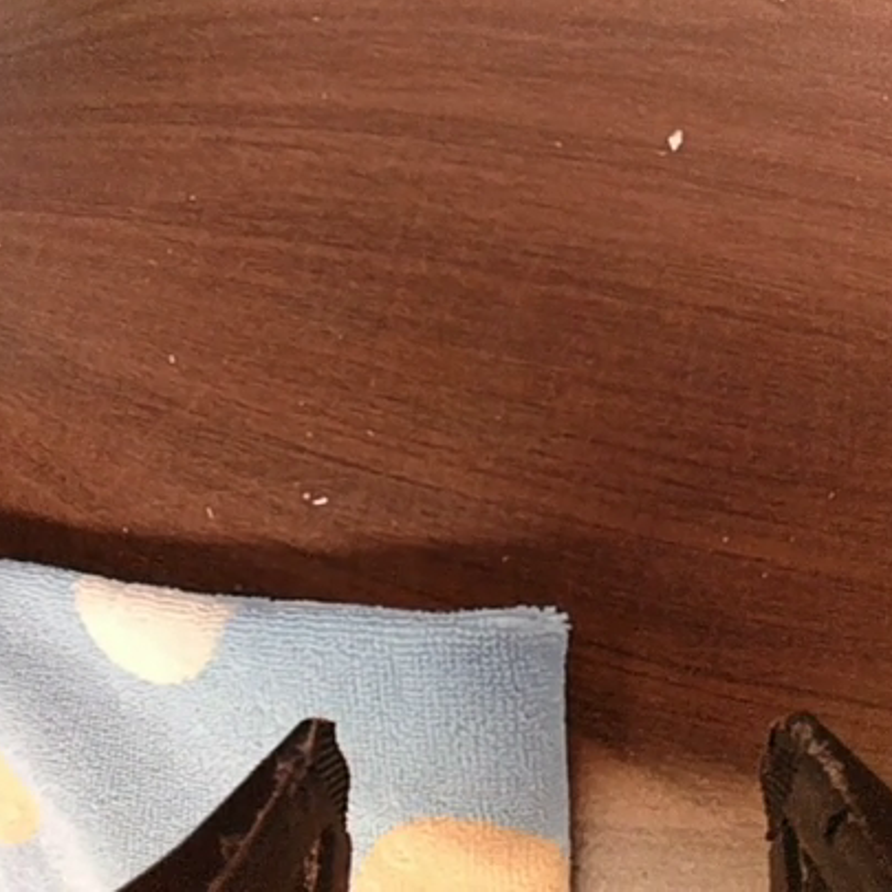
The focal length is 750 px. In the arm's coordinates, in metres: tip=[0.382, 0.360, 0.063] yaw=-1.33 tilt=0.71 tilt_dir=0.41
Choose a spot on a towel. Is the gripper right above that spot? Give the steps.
Towel: at (40, 725)
Spot straight below the gripper: (592, 701)
Gap right in the image: about -0.123 m
Gap up in the image: about -0.015 m
Image right, in the arm's axes = (cos(yaw), sin(yaw)) = (cos(-1.33), sin(-1.33)) = (0.238, -0.971)
Image up, in the arm's axes = (-sin(yaw), cos(yaw)) = (0.971, 0.238)
Move = gap right * image right + gap up * image up = -0.123 * (0.238, -0.971) + (-0.015) * (0.971, 0.238) = (-0.044, 0.116) m
Goal = tip + move = (0.382, 0.360) + (-0.044, 0.116) = (0.338, 0.476) m
Distance to move = sqrt((-0.044)^2 + 0.116^2) = 0.124 m
Lined up (within 0.02 m)? 0.124 >= 0.02, so no
